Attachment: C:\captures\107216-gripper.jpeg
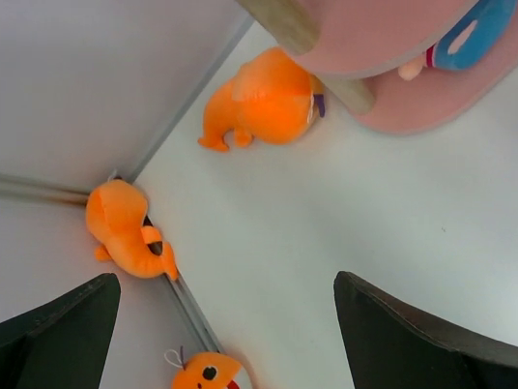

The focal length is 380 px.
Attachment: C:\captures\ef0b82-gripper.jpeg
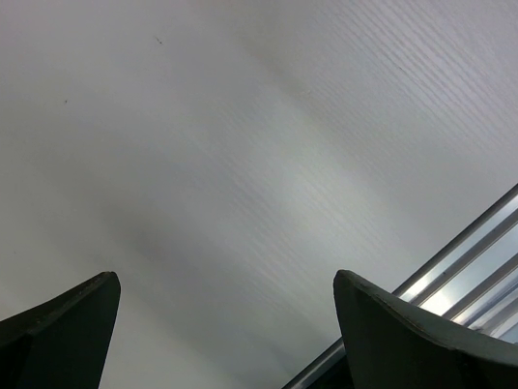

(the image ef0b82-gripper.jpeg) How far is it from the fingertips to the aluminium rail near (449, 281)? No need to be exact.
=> 249 mm
